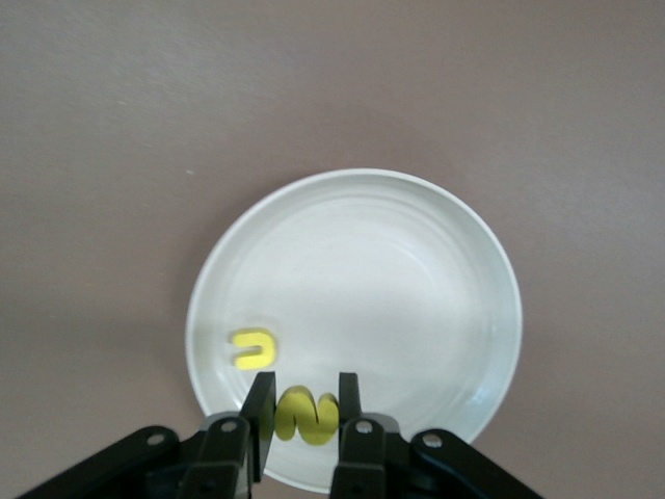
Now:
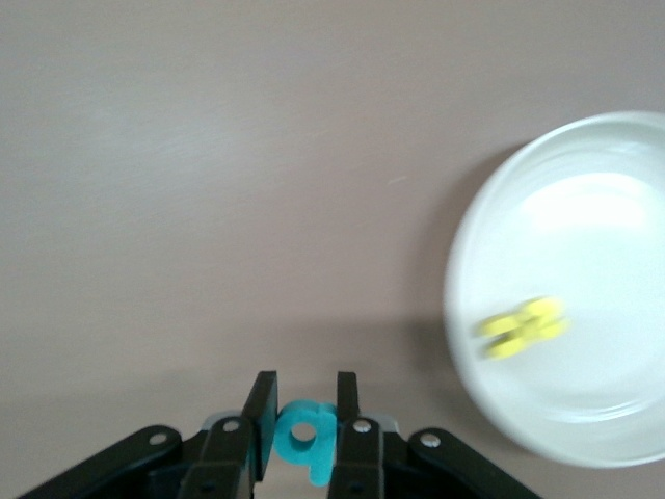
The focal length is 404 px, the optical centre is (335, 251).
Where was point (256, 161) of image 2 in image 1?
[40, 110]
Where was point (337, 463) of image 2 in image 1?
on the gripper
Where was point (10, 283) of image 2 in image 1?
out of view
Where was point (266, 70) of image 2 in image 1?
[72, 18]
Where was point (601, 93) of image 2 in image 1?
[414, 147]
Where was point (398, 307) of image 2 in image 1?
[153, 294]
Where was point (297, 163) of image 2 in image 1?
[84, 125]
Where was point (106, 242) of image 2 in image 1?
out of view
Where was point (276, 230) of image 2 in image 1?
[46, 185]
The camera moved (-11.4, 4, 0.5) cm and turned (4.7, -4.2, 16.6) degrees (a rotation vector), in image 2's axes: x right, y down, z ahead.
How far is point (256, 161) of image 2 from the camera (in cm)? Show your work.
In image 1: (40, 110)
Lens distortion: small
Corrected for the turn = (40, 110) rotated by (-4.7, 4.2, -16.6) degrees = (66, 231)
Disparity in x = 66 - 256 = -190 px
Pixels from centre = 66 - 335 = -269 px
Depth = (focal length * move right - pixels from centre * move ahead) / disparity = (404 * (-11.4) - (-269) * 0.5) / (-190) = (-4605.6 - (-134.5)) / (-190) = -4471.1 / (-190) = 23.5 cm
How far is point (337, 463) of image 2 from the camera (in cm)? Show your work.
In image 1: it moves with the camera, so can't triangulate
Depth ≈ 9.5 cm
